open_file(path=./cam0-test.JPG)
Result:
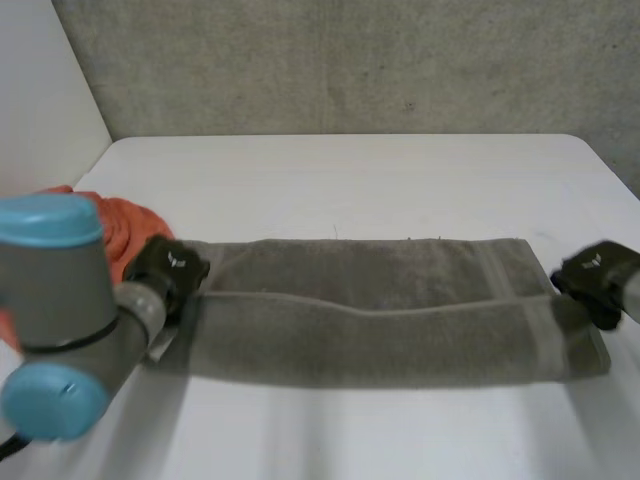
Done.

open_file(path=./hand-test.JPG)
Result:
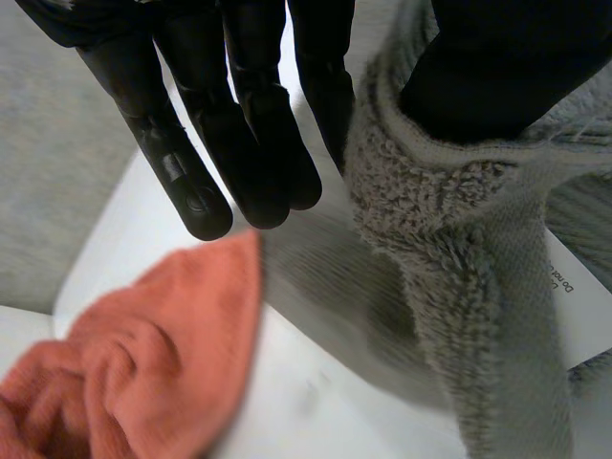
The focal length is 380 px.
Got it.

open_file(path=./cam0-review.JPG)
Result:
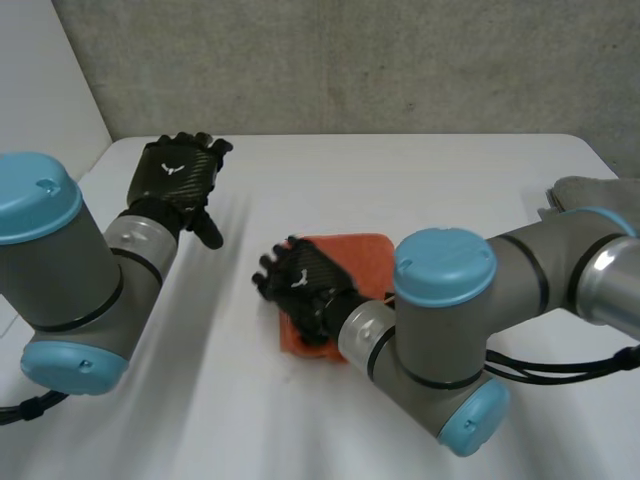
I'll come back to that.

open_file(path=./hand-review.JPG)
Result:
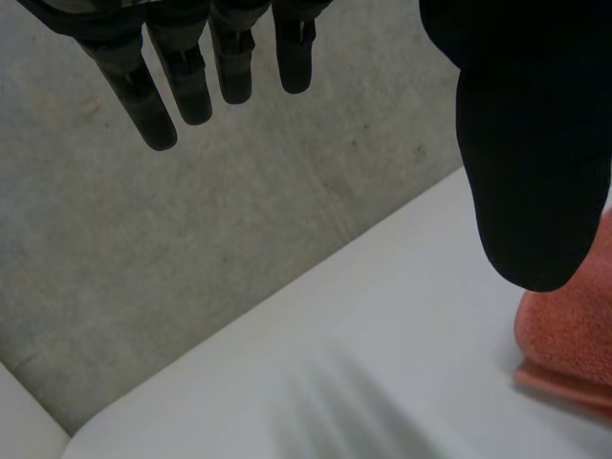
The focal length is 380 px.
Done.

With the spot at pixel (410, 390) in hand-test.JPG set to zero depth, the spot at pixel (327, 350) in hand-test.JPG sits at four centimetres.
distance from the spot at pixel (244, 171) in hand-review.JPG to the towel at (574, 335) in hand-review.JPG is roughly fifty-three centimetres
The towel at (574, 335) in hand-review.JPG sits twenty centimetres from the camera.
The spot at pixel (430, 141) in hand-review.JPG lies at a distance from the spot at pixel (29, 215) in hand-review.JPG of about seventy centimetres.
